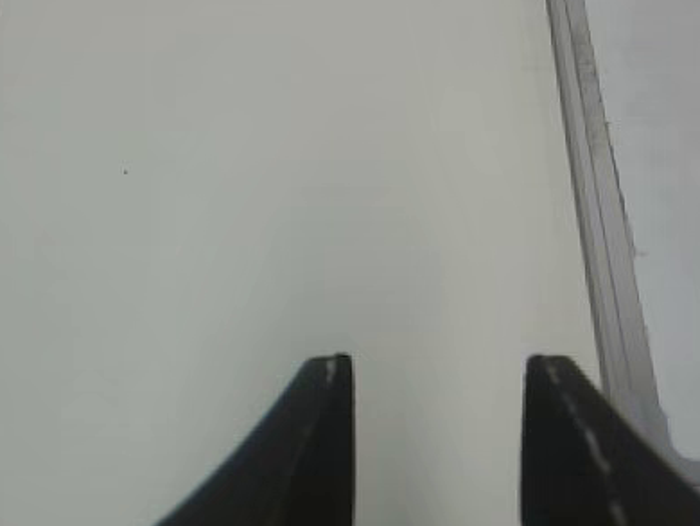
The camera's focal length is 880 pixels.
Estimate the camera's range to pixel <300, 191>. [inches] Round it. 17 inches
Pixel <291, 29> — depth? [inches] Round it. 20 inches
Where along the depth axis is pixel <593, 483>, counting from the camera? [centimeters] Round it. 8 centimeters
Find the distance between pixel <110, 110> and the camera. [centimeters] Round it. 49 centimeters
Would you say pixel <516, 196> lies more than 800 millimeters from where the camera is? no
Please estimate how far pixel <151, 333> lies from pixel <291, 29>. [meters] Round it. 0.20 meters
